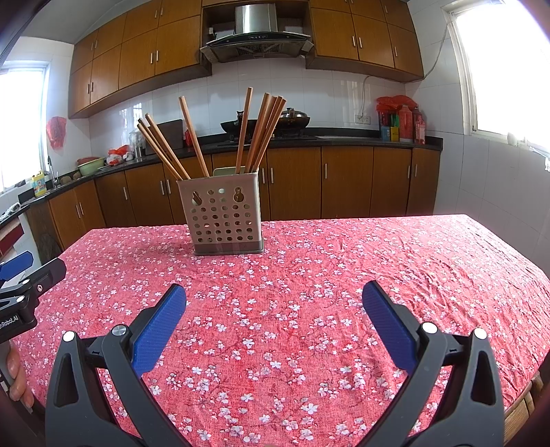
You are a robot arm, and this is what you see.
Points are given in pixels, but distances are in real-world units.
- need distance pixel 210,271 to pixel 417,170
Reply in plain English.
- That's roughly 6.0 feet.
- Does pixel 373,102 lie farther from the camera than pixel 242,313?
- yes
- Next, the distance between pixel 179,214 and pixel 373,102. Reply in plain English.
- Roughly 7.0 feet.
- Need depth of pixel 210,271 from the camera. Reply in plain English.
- The camera is 1.1 feet from pixel 210,271.
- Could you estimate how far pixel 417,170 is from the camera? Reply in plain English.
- I'd say 4.8 feet.
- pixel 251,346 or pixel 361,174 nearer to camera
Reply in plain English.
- Pixel 251,346 is closest.
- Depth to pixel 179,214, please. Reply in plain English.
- It's 5.0 feet away.
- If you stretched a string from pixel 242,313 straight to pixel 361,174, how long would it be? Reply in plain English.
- About 4.9 feet, straight-line.
